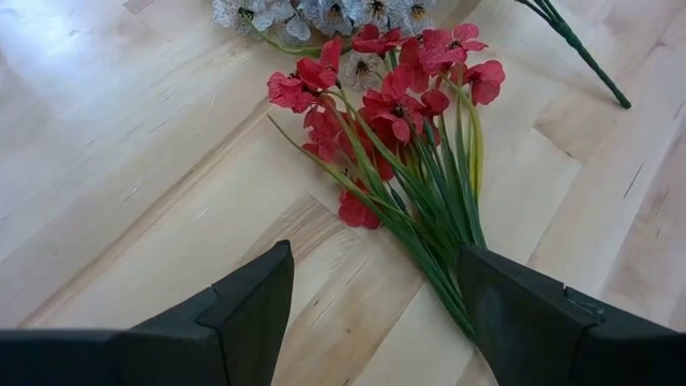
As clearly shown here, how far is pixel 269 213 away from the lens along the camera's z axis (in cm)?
19.6

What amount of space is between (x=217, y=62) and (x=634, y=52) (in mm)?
324

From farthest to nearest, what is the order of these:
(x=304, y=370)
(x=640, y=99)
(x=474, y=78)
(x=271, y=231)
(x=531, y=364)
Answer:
(x=640, y=99) > (x=474, y=78) > (x=271, y=231) > (x=304, y=370) > (x=531, y=364)

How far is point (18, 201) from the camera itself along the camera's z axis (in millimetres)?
179

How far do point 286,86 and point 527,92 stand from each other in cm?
18.0

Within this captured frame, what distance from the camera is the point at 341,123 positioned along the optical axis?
0.638ft

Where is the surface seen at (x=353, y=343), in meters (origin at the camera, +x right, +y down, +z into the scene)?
(0.004, 0.077, 0.180)

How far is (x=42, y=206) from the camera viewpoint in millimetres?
180

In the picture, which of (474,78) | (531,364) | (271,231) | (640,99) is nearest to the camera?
(531,364)

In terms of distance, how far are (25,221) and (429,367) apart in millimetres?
222

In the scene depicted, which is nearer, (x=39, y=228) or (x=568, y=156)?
(x=39, y=228)

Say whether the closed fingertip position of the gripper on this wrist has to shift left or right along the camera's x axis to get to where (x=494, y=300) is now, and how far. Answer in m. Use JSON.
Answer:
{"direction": "right", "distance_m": 0.026}

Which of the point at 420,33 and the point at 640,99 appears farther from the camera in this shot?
the point at 640,99

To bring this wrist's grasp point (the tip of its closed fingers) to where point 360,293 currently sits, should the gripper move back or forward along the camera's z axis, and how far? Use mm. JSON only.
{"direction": "forward", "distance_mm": 79}

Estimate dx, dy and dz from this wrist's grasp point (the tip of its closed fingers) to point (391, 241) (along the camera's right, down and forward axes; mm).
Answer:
(16, 7, 91)

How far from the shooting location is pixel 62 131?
0.194 meters

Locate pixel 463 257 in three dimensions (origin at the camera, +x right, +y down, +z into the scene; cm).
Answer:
(3.5, 1.8, 10.2)

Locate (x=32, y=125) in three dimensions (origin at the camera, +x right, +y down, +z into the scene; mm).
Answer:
(-175, -39, 192)

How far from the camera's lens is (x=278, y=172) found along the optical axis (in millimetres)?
204

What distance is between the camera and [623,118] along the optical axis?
0.838 ft

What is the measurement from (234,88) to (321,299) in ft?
0.458

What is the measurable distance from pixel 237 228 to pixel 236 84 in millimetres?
94

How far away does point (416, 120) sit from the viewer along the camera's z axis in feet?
0.644

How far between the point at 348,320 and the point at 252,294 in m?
0.124

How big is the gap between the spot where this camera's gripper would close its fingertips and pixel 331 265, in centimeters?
8.6

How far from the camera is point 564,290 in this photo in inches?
2.83
